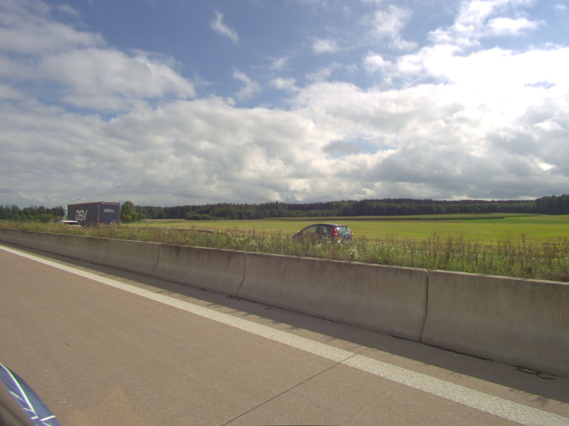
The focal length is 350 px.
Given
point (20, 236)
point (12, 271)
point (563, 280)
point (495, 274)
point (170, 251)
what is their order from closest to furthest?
point (563, 280)
point (495, 274)
point (170, 251)
point (12, 271)
point (20, 236)

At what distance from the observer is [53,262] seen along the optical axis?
12696mm

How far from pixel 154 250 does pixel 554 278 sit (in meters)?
8.31

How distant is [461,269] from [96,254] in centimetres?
1162

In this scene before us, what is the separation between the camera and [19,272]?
34.5 feet

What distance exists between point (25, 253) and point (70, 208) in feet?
141

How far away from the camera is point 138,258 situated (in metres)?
9.88

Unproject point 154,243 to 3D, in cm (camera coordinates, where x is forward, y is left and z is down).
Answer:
(975, 350, 80)

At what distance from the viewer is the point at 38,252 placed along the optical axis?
55.6 feet

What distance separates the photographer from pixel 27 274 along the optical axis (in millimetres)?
10047

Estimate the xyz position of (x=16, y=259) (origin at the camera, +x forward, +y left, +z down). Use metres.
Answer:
(13.90, 10.12, 1.71)

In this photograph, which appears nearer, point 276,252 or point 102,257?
point 276,252

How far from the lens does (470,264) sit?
4.12 m

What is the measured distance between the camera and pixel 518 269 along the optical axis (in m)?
3.87

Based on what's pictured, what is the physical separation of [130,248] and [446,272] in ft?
28.8

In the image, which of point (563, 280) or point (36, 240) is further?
point (36, 240)

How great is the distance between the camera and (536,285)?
3.43 meters

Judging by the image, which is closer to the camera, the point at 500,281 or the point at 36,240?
the point at 500,281

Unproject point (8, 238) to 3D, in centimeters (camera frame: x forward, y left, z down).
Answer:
(2407, 1802, 163)

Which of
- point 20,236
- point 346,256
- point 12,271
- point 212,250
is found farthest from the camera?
point 20,236

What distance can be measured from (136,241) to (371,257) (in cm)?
771

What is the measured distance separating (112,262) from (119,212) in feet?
125

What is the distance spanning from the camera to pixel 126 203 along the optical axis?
46.5 meters
